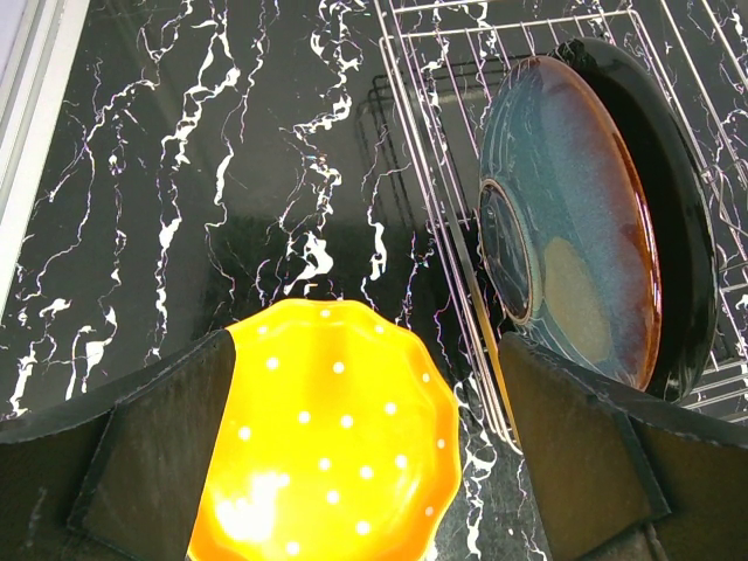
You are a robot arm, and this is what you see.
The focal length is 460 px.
[request] Please estimate how far the black plate seen at x=635, y=102 lies ahead of the gripper tips along its pointing axis.
(1) 5.9 centimeters
(2) 10.8 centimeters
[reply] 2
[request] Along the gripper's pointing direction, would the rack seen at x=445, y=69 lie beyond a 30 centimeters advance?
(1) No
(2) Yes
[reply] 2
[request] How far apart sideways are the gripper tips and the black plate seen at x=635, y=102, and in what direction?
(1) right by 11.5 centimeters
(2) left by 11.5 centimeters
[reply] 1
[request] The rack seen at x=445, y=69, left of the hand or right of it?
(1) right
(2) left
[reply] 1
